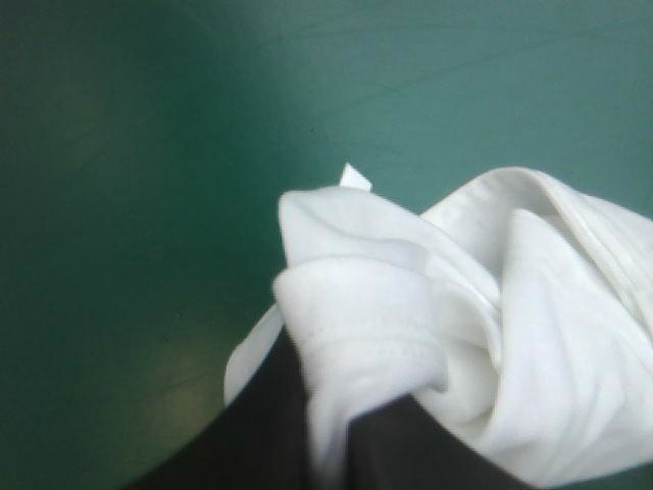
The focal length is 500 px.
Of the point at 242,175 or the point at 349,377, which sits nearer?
the point at 349,377

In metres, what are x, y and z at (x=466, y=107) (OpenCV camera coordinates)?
(0.066, -0.051, 0.231)

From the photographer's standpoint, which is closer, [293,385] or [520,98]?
[293,385]

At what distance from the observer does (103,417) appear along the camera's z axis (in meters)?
0.239

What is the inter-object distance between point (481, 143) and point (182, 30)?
15.6cm

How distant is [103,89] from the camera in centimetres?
25.6

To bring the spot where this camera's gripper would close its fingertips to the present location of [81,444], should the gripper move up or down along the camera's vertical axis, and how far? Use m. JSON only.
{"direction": "down", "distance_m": 0.074}

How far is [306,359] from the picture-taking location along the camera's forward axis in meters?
0.094

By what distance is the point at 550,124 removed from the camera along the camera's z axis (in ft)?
0.739

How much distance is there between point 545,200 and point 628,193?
0.138ft

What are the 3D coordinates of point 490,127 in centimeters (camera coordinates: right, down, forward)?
(7.6, -4.2, 22.8)

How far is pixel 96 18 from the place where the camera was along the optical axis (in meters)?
0.260

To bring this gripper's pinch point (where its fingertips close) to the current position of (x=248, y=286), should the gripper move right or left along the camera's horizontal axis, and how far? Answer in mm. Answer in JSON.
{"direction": "left", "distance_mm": 36}

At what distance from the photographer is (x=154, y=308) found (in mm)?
241

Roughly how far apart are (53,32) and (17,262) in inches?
4.69

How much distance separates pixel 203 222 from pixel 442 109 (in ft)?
0.406

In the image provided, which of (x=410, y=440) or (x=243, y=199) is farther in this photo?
(x=243, y=199)

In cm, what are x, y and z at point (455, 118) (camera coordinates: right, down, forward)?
(6.1, -4.6, 23.1)

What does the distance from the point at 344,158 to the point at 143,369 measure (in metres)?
0.137

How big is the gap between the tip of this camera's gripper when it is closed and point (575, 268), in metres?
0.122

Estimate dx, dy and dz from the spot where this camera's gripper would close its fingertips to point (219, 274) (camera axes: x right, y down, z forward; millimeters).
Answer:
(-50, -6, 118)

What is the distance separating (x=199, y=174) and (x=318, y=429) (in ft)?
0.594

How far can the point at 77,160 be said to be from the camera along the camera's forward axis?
0.254 metres

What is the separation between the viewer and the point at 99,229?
0.815 feet

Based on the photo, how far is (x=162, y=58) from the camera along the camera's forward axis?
0.253m
